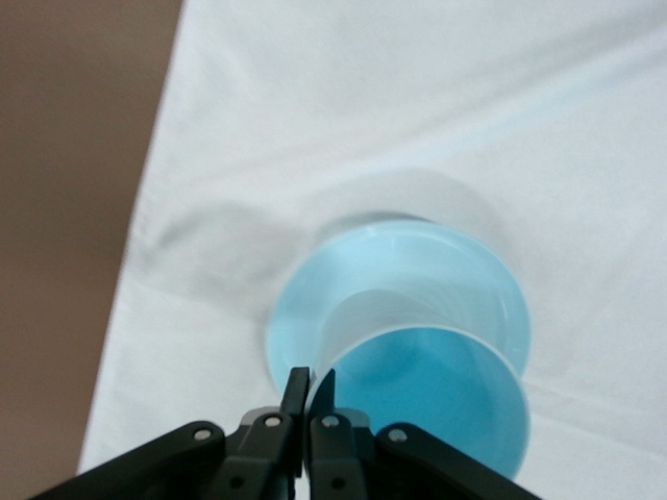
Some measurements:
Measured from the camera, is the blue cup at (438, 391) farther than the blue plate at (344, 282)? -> No.
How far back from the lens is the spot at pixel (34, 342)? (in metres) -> 0.304 metres.
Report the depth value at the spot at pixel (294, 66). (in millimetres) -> That's 246 millimetres.
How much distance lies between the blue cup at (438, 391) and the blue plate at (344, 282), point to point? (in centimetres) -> Somewhere around 9.3 centimetres.
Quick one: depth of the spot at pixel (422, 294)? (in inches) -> The spot at pixel (422, 294) sits about 11.1 inches away.
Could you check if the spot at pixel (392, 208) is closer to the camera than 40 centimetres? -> Yes.
